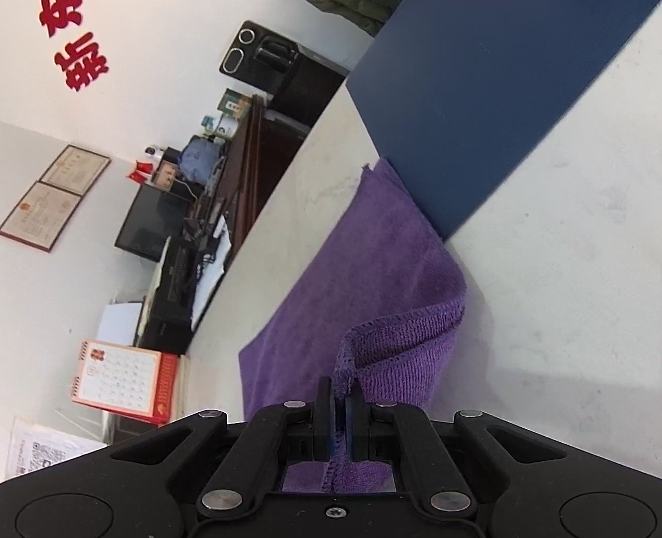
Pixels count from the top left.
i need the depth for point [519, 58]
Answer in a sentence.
Point [519, 58] is at a depth of 8.6 inches.
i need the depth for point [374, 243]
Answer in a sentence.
Point [374, 243] is at a depth of 12.0 inches.
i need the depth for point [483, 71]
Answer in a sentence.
Point [483, 71] is at a depth of 9.9 inches.
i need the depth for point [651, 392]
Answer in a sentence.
Point [651, 392] is at a depth of 4.0 inches.
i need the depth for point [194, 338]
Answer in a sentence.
Point [194, 338] is at a depth of 35.2 inches.
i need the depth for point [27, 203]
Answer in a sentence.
Point [27, 203] is at a depth of 55.1 inches.
